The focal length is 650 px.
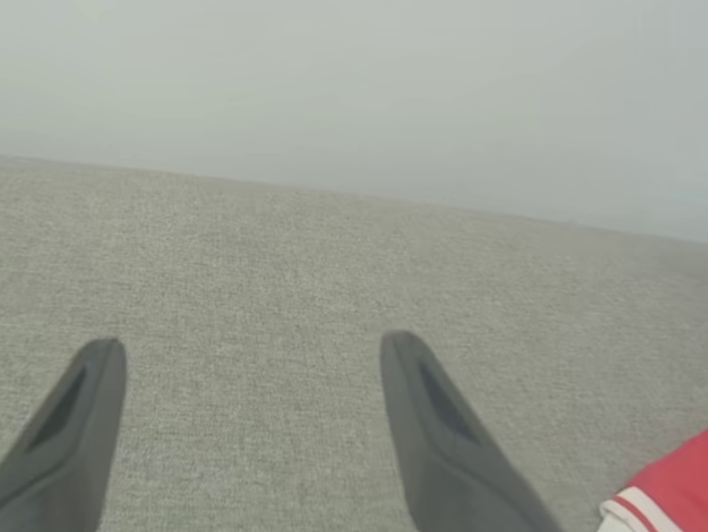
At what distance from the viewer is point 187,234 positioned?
0.341 meters

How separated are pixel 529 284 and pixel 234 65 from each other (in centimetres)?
33.9

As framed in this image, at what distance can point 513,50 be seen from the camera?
604 millimetres

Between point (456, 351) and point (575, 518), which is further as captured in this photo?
point (456, 351)

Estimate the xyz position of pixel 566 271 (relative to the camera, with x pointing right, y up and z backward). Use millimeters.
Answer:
(127, -4, -405)

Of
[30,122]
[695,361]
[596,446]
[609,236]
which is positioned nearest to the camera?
[596,446]

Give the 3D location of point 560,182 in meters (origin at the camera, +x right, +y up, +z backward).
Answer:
(0.209, 0.084, -0.690)

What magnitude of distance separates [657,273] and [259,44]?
1.193ft

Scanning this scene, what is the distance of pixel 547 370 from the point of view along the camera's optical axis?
0.305 metres

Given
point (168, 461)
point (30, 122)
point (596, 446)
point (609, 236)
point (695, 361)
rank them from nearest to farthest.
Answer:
point (168, 461), point (596, 446), point (695, 361), point (609, 236), point (30, 122)

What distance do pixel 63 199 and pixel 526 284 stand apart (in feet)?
0.875

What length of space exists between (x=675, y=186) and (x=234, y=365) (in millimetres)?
609

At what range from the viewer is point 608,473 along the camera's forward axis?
10.19 inches

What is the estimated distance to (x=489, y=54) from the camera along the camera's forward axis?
603 mm

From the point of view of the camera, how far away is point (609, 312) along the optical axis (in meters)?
0.368

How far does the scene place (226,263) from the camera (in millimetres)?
321

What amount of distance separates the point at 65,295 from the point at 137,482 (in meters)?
0.107

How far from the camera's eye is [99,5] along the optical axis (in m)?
0.526

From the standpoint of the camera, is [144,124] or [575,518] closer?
[575,518]

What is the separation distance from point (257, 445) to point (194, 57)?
0.429 meters

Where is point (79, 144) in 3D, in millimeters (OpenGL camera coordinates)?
(-258, 115, -587)

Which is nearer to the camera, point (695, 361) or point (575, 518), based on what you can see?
point (575, 518)

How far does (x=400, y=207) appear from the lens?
0.448 m
